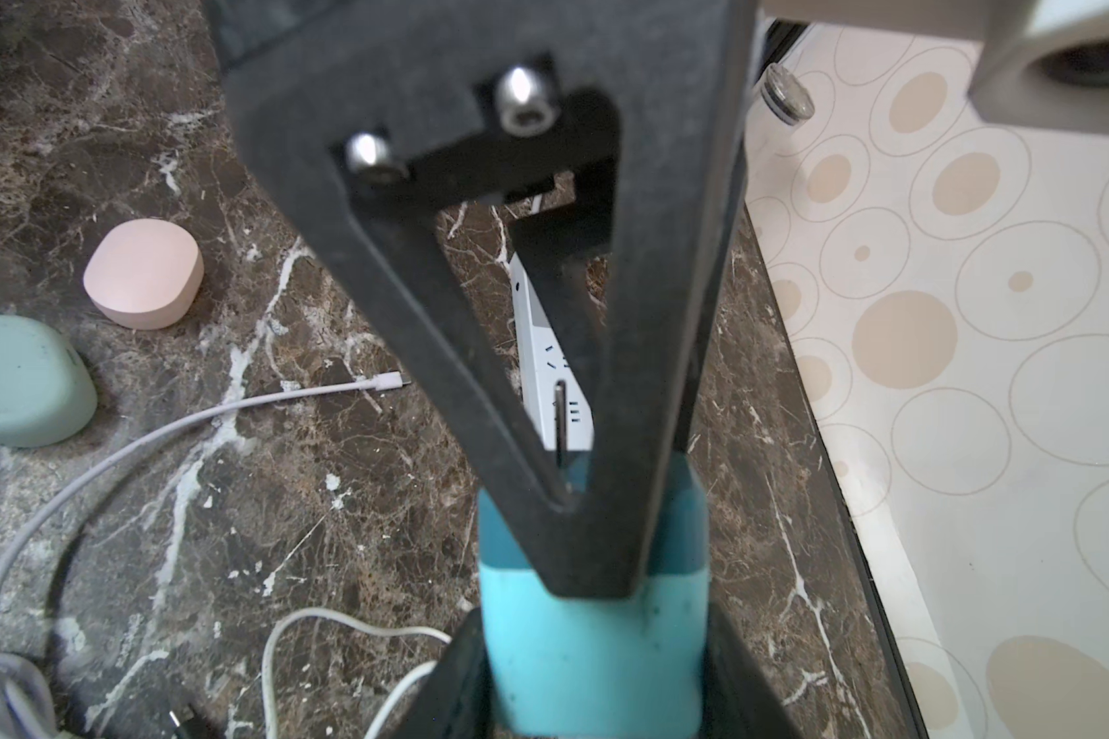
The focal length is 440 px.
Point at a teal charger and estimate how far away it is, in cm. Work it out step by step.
Pixel: (593, 663)
Edges: (481, 603), (707, 597)
Size in the image = √((707 - 481)² + (603 - 597)²) = 226 px
Actual size ≈ 4.0 cm
Distance from the camera = focal length · actual size / size in the image = 440 · 4.0 / 226 = 7.8 cm
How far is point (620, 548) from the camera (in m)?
0.066
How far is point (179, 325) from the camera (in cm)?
26.1
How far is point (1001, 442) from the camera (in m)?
0.427
